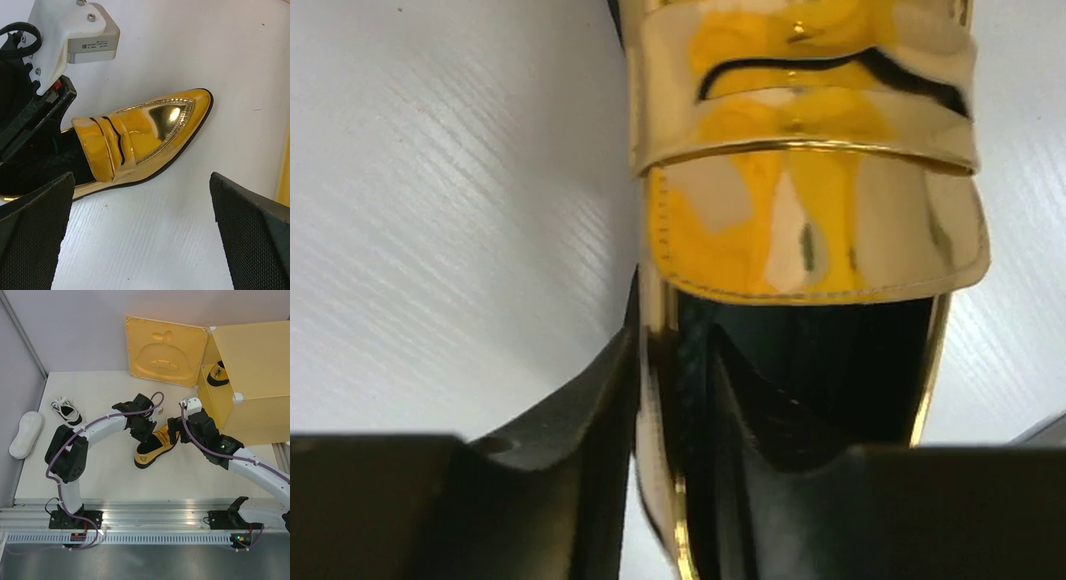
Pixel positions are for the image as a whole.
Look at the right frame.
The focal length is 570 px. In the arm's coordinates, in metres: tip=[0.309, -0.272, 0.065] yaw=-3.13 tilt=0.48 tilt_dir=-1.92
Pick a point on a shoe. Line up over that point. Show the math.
Shoe: pixel (809, 134)
Going straight down, the gripper lands at: (667, 337)
Offset right in the picture ≈ 0.024 m
Offset up in the picture ≈ 0.058 m
Picture right, in the arm's axes = (cos(yaw), sin(yaw)) = (cos(-3.13), sin(-3.13)) = (-1.000, -0.012)
Picture up, in the arm's axes = (-sin(yaw), cos(yaw)) = (0.012, -1.000)
Move = offset right × picture right + offset up × picture up = 0.024 × (-1.000, -0.012) + 0.058 × (0.012, -1.000) = (-0.023, -0.058) m
New position = tip + move = (0.309, -0.272) + (-0.023, -0.058) = (0.286, -0.330) m
Length of the move = √((-0.023)² + (-0.058)²) = 0.062 m
Lined up before the move (within 0.02 m)? 0.062 ≥ 0.02, so no
